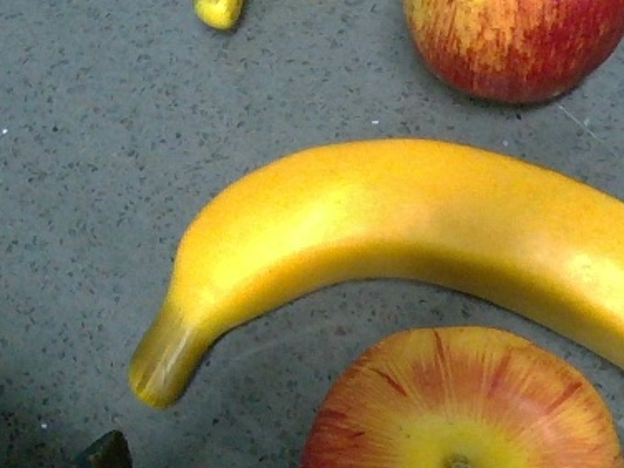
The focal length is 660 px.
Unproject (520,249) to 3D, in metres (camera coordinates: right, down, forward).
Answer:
(0.054, 0.004, 0.171)

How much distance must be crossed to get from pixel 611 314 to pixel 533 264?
0.076ft

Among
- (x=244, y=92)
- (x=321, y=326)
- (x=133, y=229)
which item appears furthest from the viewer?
(x=244, y=92)

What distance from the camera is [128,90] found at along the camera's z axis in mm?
250

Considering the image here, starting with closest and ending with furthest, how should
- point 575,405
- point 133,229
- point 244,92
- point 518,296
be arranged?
point 575,405, point 518,296, point 133,229, point 244,92

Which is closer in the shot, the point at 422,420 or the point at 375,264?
the point at 422,420

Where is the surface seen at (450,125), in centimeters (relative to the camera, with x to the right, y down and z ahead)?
(4.7, -3.7, 22.9)

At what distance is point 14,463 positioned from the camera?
190 millimetres

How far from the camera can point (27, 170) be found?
9.34 inches

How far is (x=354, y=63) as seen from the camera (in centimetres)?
24.6

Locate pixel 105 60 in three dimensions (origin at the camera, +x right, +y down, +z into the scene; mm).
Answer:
(-77, -64, 258)

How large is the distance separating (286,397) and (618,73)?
160 millimetres

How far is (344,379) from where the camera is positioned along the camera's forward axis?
0.442 feet

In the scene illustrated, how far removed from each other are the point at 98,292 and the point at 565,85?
160mm

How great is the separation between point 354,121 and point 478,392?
13.3 cm

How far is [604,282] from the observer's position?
0.165 meters

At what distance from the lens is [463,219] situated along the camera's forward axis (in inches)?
6.89

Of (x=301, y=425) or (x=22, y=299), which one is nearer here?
(x=301, y=425)

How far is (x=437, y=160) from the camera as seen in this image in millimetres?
181

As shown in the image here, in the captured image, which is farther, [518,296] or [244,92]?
[244,92]

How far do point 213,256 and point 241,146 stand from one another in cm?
6.1

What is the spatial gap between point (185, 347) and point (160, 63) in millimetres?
119

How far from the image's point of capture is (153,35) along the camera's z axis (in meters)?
0.261
